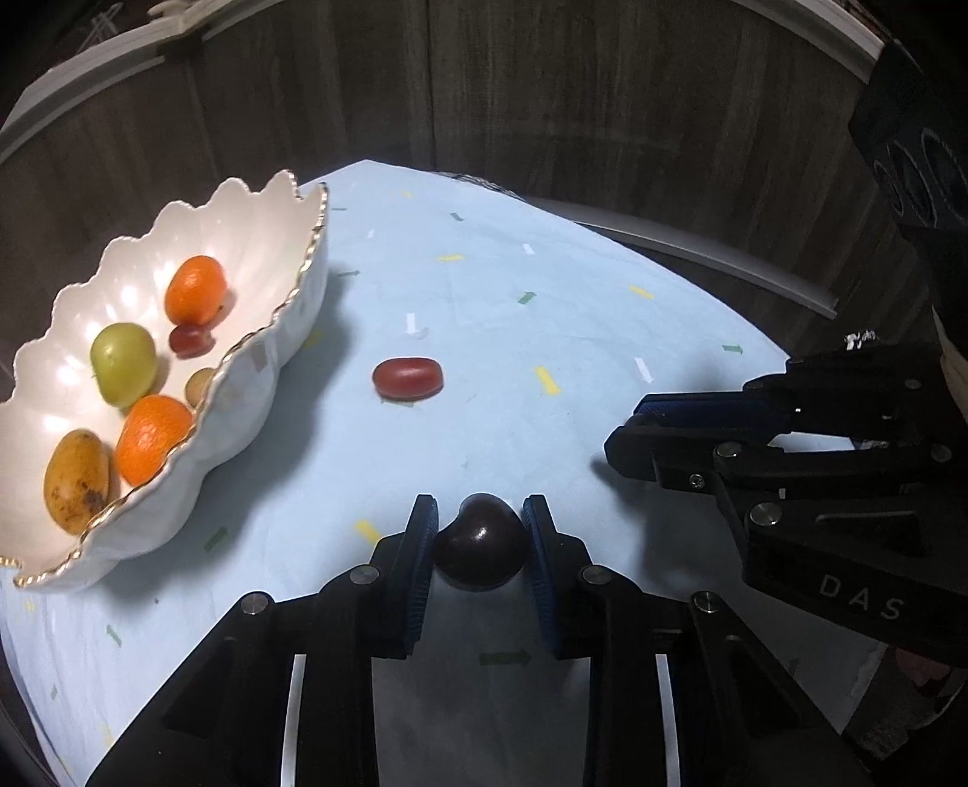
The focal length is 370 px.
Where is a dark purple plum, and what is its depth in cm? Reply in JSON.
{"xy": [481, 545], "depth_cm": 10.0}
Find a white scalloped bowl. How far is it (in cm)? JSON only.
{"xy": [267, 376], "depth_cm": 10.8}
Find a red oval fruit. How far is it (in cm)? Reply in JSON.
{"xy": [407, 378], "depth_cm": 15.2}
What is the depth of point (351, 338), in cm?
18.1
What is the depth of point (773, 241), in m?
0.310
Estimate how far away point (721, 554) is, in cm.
11.4
